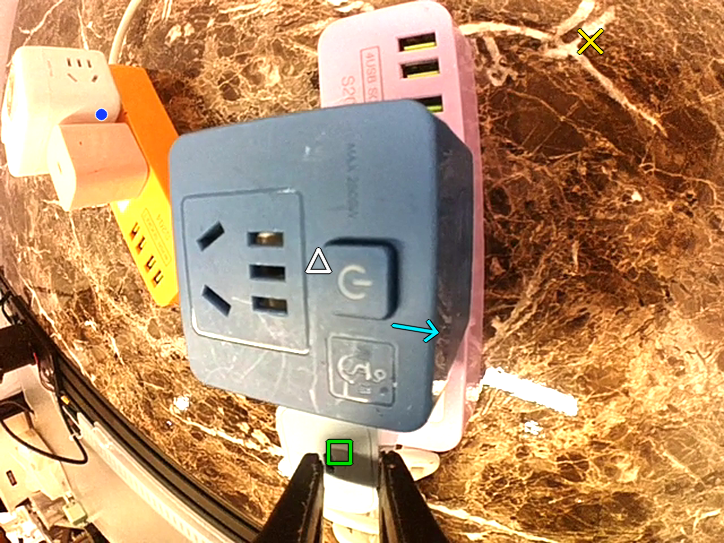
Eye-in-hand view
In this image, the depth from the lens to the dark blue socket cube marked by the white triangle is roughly 6.6 cm.
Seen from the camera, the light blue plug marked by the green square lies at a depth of 8.8 cm.
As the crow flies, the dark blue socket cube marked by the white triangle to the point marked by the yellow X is 12.9 cm.
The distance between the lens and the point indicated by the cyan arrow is 6.3 cm.
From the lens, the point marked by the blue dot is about 16.1 cm away.
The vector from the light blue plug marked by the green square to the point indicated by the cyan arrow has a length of 4.5 cm.
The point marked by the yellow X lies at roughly 10.4 cm from the camera.
